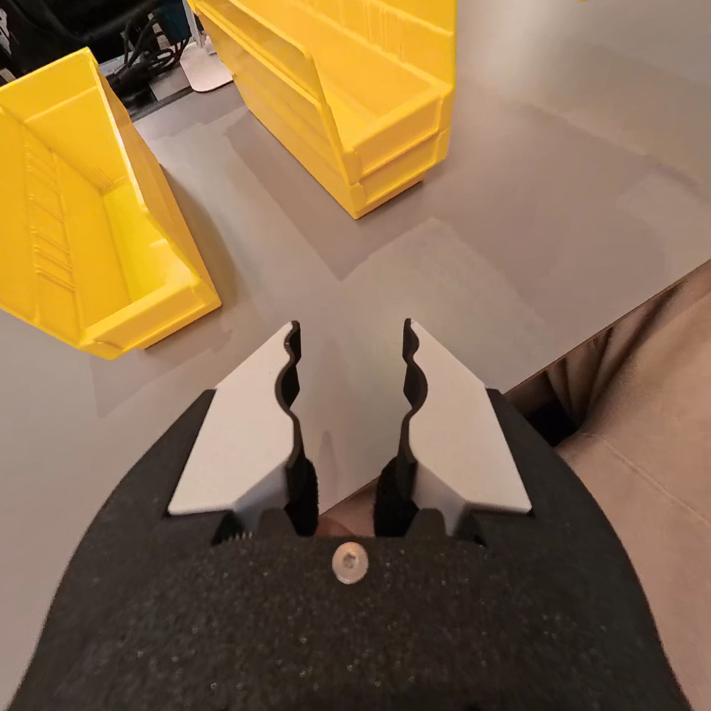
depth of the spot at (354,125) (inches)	12.3
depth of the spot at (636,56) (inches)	12.2
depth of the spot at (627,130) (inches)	10.7
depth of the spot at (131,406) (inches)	9.6
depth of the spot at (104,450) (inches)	9.1
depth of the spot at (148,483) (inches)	2.6
